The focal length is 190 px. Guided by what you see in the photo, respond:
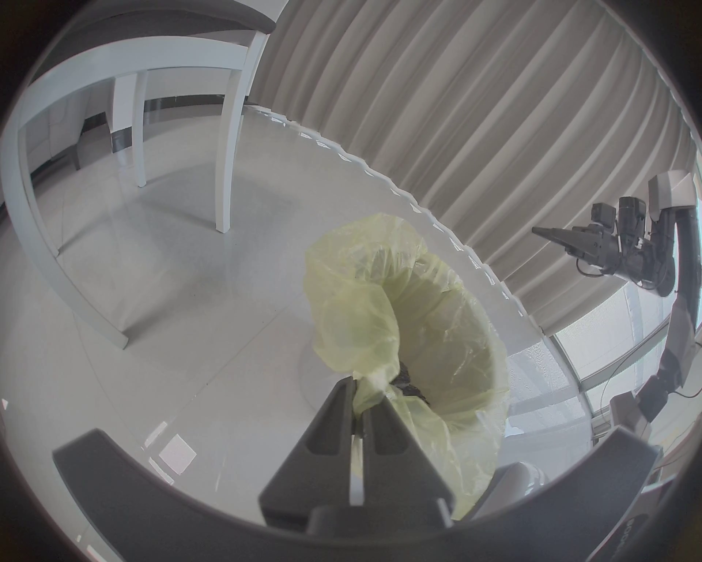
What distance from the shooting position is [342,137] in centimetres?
118.3

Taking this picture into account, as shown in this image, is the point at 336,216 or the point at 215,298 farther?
the point at 336,216

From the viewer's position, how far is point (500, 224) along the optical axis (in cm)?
103.0

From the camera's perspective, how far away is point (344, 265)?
14.2 centimetres

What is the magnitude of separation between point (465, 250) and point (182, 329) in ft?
4.828

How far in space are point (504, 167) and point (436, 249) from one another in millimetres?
707

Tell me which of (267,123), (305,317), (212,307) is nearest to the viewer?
(212,307)

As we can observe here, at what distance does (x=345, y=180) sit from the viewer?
925 mm

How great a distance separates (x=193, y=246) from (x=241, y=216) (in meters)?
0.166

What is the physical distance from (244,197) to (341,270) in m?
0.566

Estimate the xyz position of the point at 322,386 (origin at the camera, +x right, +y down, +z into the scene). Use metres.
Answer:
(-0.053, 0.192, 0.321)

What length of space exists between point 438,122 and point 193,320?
141.7cm

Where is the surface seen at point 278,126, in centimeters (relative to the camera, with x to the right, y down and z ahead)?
(-54.5, -117.2, 112.3)

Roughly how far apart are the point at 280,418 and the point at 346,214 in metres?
0.671

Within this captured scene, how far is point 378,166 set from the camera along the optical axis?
117.6cm

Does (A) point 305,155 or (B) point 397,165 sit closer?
(A) point 305,155

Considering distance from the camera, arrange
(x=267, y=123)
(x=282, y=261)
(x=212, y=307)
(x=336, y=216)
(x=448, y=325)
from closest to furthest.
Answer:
1. (x=448, y=325)
2. (x=212, y=307)
3. (x=282, y=261)
4. (x=336, y=216)
5. (x=267, y=123)

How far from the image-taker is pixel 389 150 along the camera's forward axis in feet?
3.545

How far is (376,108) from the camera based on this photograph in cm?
94.3

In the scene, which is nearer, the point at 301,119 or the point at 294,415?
the point at 294,415

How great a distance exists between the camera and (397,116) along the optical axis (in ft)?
3.044

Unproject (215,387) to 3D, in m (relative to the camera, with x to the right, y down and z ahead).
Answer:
(-0.217, 0.169, 0.238)

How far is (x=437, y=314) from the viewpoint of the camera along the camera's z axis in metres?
0.226
